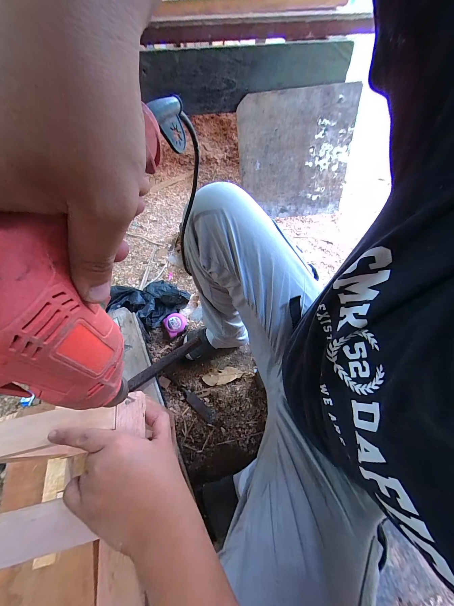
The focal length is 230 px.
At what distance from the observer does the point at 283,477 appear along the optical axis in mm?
341

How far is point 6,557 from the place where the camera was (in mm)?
223

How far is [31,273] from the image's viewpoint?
0.105 m

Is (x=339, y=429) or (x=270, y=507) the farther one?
(x=270, y=507)

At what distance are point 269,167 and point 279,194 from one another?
0.127 metres

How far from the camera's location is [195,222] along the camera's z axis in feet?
1.229

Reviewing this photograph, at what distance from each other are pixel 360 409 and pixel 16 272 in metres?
0.261

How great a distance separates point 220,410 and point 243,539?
0.418m

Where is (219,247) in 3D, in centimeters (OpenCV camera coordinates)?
(-1.2, -9.5, 38.8)

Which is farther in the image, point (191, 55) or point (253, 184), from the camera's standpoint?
point (253, 184)

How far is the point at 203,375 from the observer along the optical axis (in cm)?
77.2

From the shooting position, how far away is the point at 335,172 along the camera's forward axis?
1.040m

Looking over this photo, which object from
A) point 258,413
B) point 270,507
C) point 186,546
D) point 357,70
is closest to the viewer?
point 186,546

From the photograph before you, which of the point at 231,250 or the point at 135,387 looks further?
the point at 135,387

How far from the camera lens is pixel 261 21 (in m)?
0.795

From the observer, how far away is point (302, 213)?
3.759ft

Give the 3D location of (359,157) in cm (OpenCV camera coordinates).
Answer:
(69.5, -76.6, 118.5)

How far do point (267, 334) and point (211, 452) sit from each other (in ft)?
1.376

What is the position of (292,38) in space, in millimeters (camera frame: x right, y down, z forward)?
(231, -940, 801)

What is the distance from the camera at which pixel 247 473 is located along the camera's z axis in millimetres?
566

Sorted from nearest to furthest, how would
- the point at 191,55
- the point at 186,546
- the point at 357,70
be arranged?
the point at 186,546, the point at 191,55, the point at 357,70

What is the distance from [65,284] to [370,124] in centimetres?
145.7

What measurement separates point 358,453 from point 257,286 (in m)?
0.279
